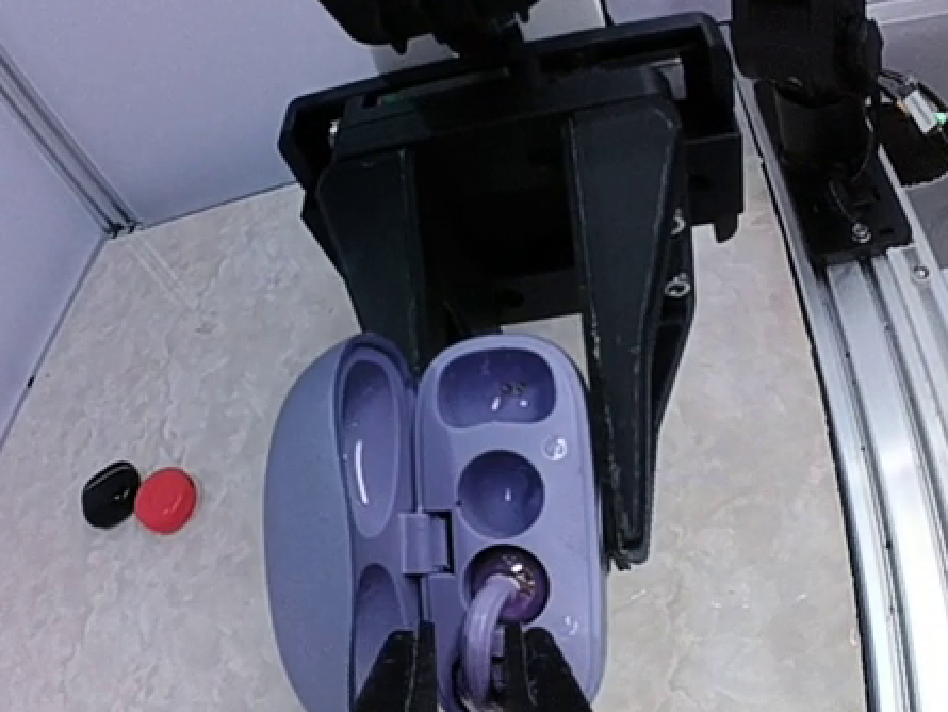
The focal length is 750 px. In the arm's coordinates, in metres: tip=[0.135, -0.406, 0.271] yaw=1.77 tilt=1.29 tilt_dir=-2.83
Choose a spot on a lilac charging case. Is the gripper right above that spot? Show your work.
Lilac charging case: pixel (401, 484)
Where the gripper would land: (483, 668)
Gap right in the picture ≈ -0.008 m
Gap up in the picture ≈ 0.026 m
Picture right, in the arm's axes = (cos(yaw), sin(yaw)) = (cos(1.77), sin(1.77)) = (-0.198, 0.980)
Picture up, in the arm's axes = (-sin(yaw), cos(yaw)) = (-0.980, -0.198)
Move = gap right × picture right + gap up × picture up = -0.008 × (-0.198, 0.980) + 0.026 × (-0.980, -0.198) = (-0.024, -0.013) m
Target = tip + move = (0.135, -0.406) + (-0.024, -0.013) = (0.111, -0.419) m
Length of the move = √((-0.024)² + (-0.013)²) = 0.027 m
Lined up (within 0.02 m)? 0.027 ≥ 0.02, so no
